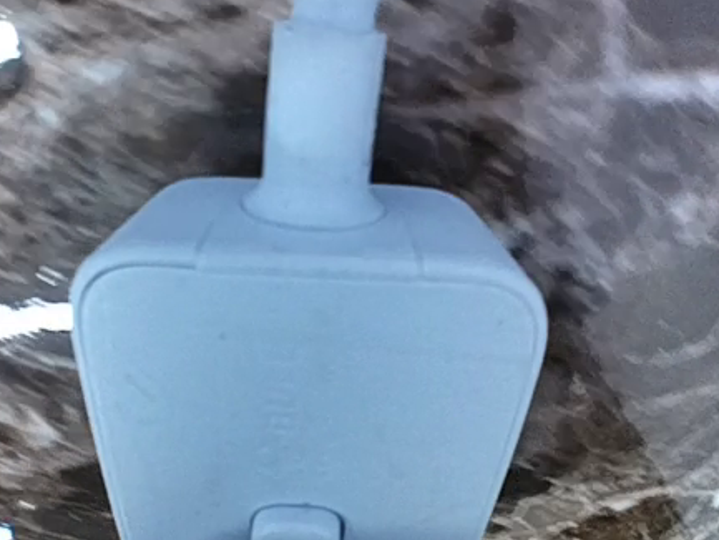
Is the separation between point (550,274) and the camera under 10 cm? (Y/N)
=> Y.
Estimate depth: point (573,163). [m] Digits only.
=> 0.075
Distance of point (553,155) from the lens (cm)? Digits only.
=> 7.4
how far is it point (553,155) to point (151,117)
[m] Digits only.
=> 0.054
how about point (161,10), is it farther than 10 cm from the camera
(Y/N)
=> N.
